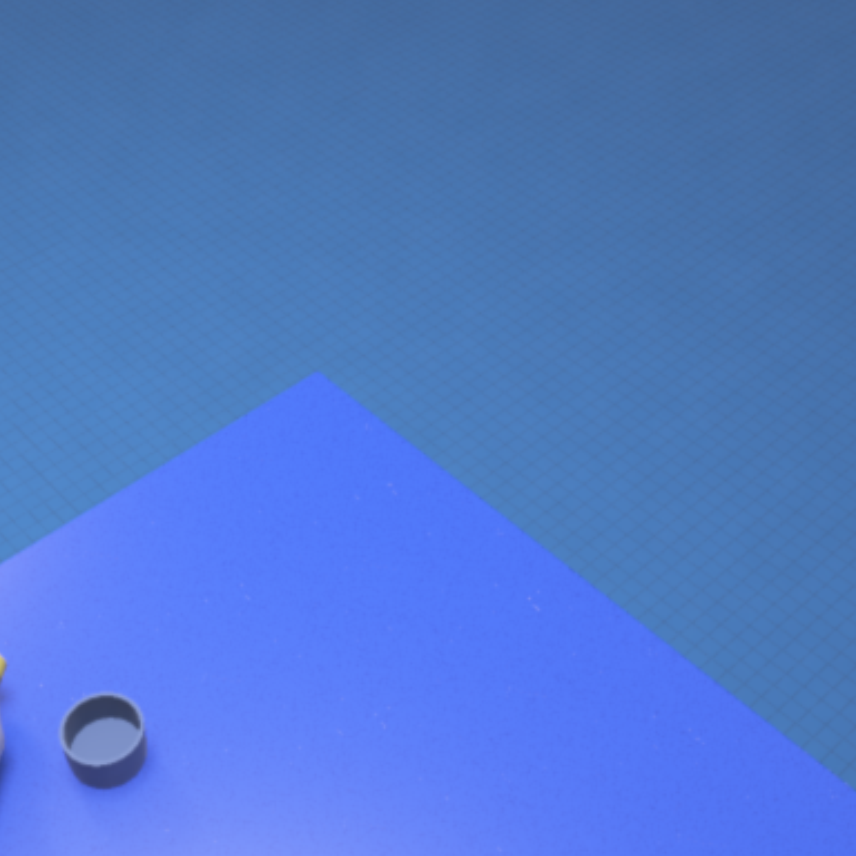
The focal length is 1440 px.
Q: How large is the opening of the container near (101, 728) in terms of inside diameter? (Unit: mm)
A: About 52 millimetres.
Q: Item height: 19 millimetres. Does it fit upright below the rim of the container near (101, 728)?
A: Yes.
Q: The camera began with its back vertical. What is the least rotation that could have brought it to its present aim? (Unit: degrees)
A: About 46°.
